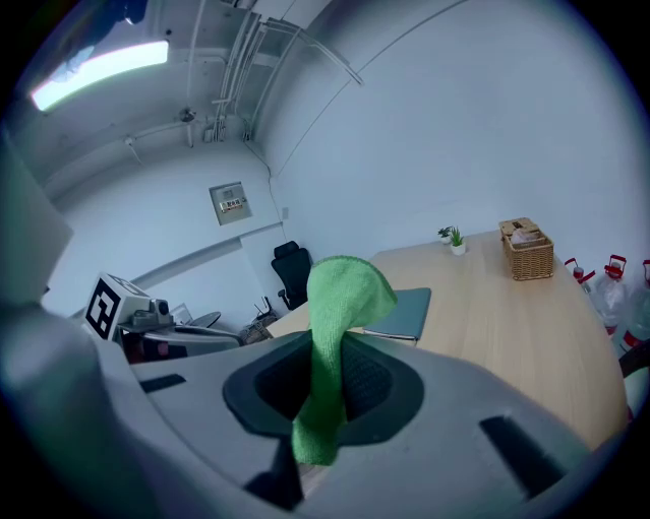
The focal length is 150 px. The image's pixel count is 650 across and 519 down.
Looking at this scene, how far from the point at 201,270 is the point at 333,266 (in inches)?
86.74

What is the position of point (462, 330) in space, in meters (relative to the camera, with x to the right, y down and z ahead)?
(0.297, 0.157, 0.247)

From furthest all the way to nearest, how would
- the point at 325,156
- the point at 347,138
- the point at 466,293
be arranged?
the point at 325,156, the point at 347,138, the point at 466,293

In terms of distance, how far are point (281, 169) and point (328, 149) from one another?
3.223ft

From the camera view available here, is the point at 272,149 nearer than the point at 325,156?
No

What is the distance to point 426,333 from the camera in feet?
0.972

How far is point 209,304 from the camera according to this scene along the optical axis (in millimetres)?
1655

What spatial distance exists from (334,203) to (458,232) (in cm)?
116.1

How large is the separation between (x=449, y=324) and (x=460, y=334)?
4.2 cm

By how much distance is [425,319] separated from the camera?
339mm

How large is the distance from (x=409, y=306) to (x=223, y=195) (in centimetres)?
243.0

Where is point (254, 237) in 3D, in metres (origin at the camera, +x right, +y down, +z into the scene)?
(-1.015, -0.321, 2.085)

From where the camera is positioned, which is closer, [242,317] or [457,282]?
[457,282]

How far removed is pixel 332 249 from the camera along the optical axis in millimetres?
1788

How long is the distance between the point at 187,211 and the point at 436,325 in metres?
2.474

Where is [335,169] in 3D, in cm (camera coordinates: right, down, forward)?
(9.3, -84.0, 128.9)

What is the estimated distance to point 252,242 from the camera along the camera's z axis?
2067 mm

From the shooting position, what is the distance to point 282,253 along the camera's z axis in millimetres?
2128

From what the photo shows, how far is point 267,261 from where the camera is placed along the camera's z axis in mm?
2152

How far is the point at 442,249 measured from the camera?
27.82 inches

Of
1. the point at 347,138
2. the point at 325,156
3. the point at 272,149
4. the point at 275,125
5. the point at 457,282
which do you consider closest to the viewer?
the point at 457,282

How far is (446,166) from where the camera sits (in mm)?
665

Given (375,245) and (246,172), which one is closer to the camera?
(375,245)
